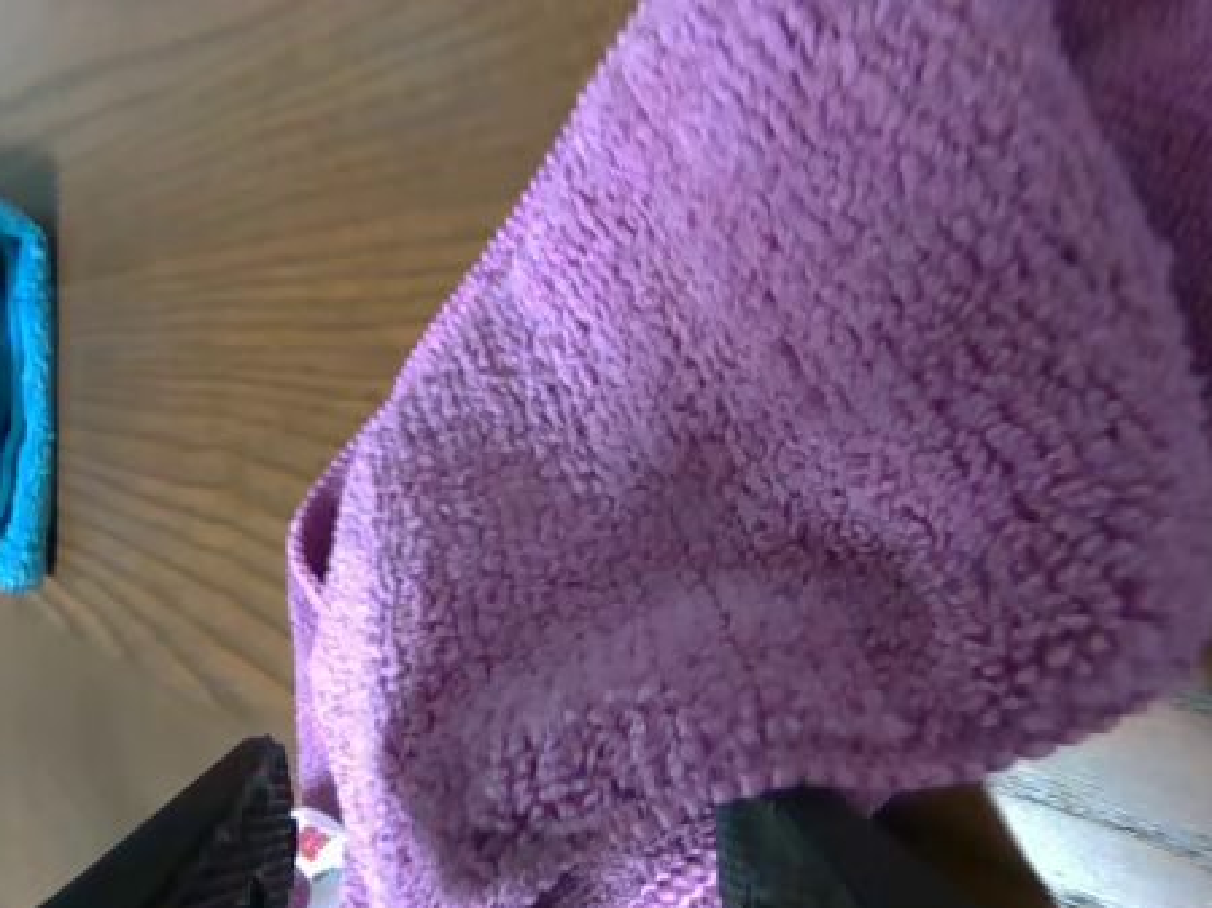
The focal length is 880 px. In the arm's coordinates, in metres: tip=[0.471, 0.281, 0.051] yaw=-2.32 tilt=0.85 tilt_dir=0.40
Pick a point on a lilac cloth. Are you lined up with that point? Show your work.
Lilac cloth: pixel (892, 340)
Where the gripper would land if lowered vertically: (765, 678)
Offset right in the image: about 0.026 m
Offset up in the image: about 0.050 m
Image right, in the arm's axes = (cos(yaw), sin(yaw)) = (cos(-2.32), sin(-2.32)) = (-0.681, -0.732)
Image up, in the arm's axes = (-sin(yaw), cos(yaw)) = (0.732, -0.681)
Move = offset right * image right + offset up * image up = 0.026 * (-0.681, -0.732) + 0.050 * (0.732, -0.681) = (0.019, -0.053) m
Goal = tip + move = (0.471, 0.281) + (0.019, -0.053) = (0.490, 0.228) m
Distance to move = sqrt(0.019^2 + (-0.053)^2) = 0.056 m
Lined up (within 0.02 m)? 0.056 >= 0.02, so no
